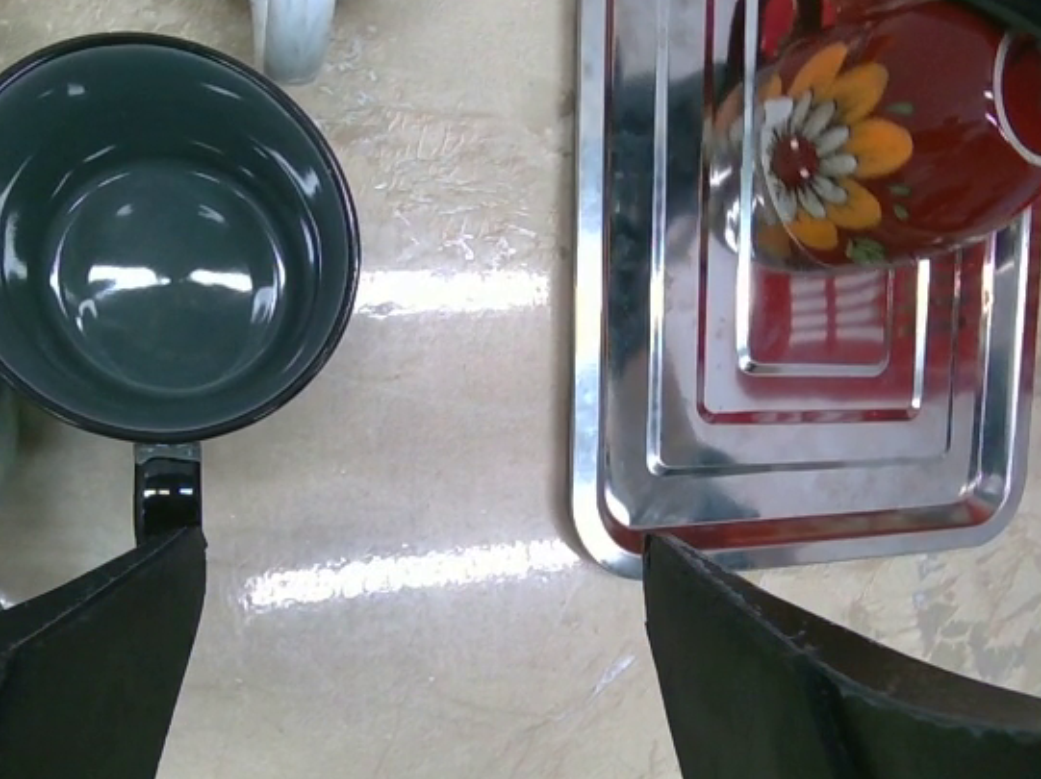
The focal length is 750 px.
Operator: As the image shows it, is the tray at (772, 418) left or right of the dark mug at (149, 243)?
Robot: right
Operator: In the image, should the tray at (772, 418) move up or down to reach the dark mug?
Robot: up
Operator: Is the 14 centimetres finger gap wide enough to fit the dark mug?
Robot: yes
